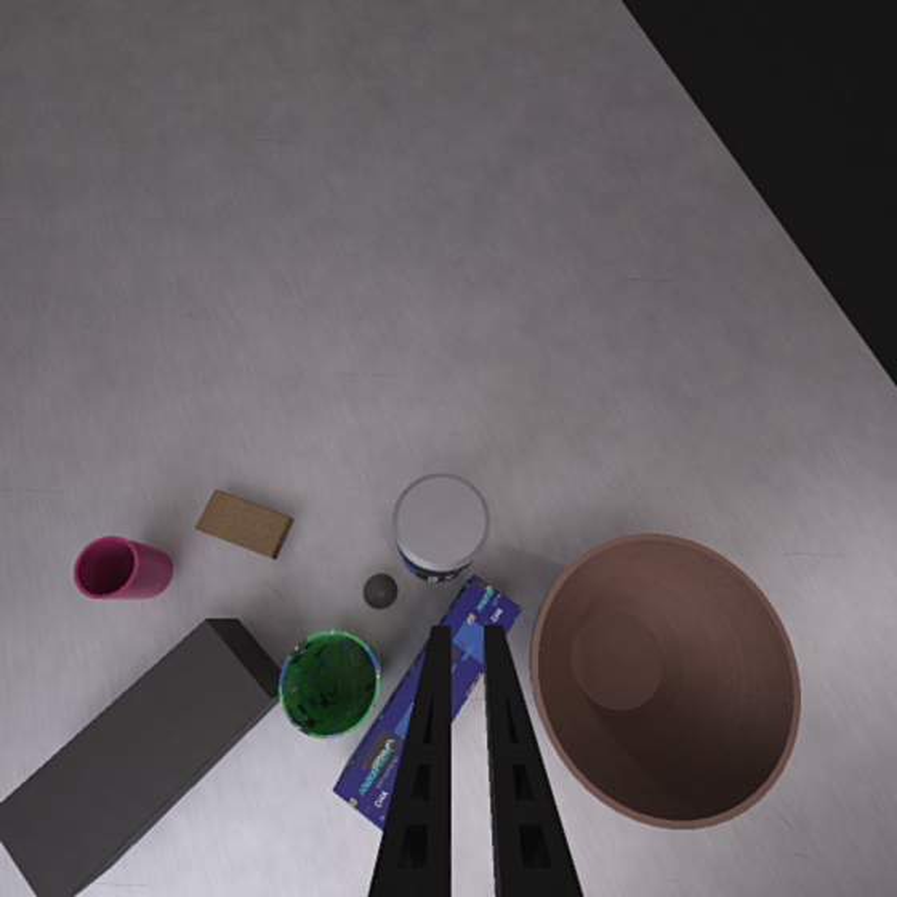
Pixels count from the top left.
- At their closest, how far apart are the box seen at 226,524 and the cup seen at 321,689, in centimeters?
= 8.4
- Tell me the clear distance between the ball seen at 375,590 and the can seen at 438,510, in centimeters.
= 1.5
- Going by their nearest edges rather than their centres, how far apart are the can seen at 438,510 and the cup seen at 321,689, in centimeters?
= 5.9
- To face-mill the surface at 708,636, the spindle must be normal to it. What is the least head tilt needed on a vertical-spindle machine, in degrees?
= 58
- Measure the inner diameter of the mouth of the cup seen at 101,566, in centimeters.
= 4.0
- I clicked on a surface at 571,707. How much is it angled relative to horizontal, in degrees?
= 55
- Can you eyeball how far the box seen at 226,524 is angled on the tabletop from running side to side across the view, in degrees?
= 20
